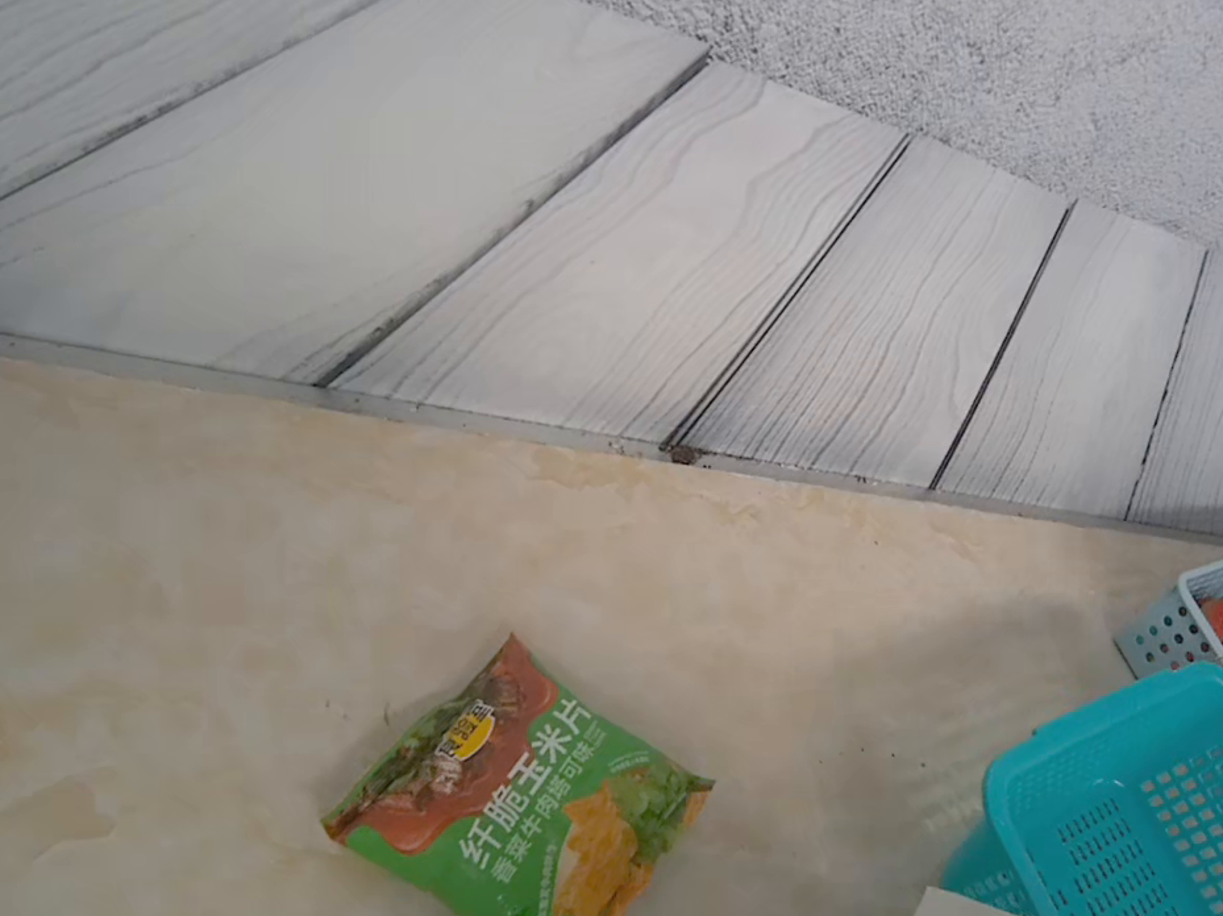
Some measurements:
> teleop here, will the snack packet at (518, 803) fit between the pads at 90 mm open? Return a boolean.
false
